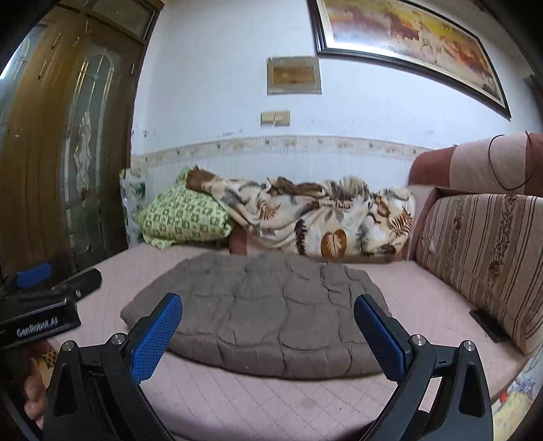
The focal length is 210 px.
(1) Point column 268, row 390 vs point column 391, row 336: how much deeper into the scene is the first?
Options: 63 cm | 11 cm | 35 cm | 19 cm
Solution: 19 cm
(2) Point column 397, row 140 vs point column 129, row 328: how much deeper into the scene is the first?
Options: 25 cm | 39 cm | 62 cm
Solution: 62 cm
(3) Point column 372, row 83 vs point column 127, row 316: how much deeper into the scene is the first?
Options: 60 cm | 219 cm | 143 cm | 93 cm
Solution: 60 cm
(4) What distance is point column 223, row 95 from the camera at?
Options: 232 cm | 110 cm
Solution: 110 cm
